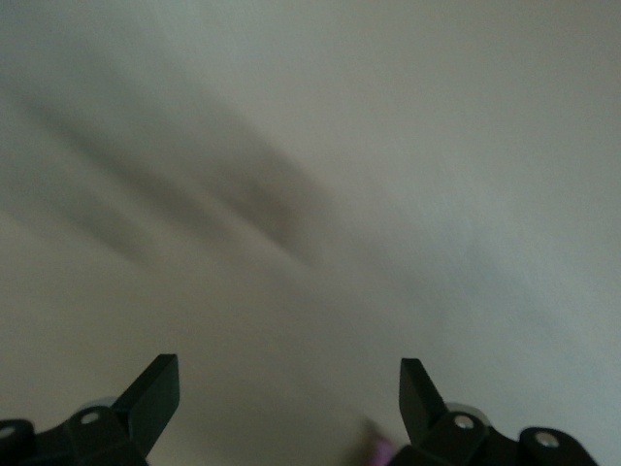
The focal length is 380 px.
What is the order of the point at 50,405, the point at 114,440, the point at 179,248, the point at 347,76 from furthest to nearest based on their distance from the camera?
the point at 50,405, the point at 179,248, the point at 347,76, the point at 114,440

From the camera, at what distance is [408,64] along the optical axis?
191 mm

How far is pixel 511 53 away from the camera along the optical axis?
191mm

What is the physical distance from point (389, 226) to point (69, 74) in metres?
0.18

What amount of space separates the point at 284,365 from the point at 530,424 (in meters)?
0.18

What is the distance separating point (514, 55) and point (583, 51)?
1.43 inches

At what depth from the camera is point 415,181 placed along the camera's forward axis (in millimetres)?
210

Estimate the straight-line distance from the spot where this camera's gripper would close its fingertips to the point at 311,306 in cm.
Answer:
7.1

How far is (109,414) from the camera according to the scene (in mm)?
106

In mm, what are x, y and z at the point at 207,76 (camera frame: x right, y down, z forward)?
(-53, -81, 187)

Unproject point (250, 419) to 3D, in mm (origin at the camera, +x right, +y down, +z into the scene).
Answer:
(-43, 125, 257)

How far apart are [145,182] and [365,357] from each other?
171mm

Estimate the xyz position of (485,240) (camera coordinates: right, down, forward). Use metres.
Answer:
(0.103, 0.002, 0.224)

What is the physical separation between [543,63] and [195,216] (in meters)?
0.20

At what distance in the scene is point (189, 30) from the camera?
0.592ft

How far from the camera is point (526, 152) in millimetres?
208

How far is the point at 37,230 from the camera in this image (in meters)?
0.21

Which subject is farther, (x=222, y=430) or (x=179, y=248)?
(x=222, y=430)

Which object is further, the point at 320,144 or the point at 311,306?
the point at 311,306

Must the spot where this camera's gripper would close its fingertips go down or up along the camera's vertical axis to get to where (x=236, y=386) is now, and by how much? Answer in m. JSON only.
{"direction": "down", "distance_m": 0.037}

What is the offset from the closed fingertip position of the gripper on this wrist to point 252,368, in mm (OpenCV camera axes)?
(-29, 23, 80)

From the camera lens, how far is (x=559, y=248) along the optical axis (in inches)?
8.97

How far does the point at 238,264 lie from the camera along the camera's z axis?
0.22 metres

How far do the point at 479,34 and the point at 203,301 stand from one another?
21.0 centimetres

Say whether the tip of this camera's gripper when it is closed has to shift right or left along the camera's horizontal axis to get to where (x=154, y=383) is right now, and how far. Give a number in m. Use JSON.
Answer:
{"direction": "left", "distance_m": 0.044}

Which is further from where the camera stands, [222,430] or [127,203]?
[222,430]

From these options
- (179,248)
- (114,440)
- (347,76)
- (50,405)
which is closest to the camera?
(114,440)
